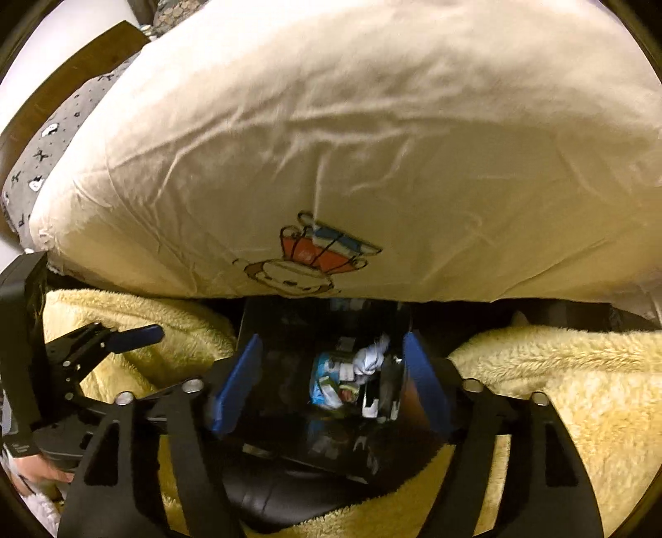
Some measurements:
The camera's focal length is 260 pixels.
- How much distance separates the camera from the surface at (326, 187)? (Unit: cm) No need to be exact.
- 10 centimetres
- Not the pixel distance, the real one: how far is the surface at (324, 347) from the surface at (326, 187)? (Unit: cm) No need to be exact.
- 38 centimetres
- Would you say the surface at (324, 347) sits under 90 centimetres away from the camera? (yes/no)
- yes
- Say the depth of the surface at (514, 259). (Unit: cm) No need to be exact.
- 12 centimetres
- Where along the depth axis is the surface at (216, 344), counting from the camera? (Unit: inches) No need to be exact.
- 15 inches
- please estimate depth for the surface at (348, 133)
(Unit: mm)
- 76 millimetres
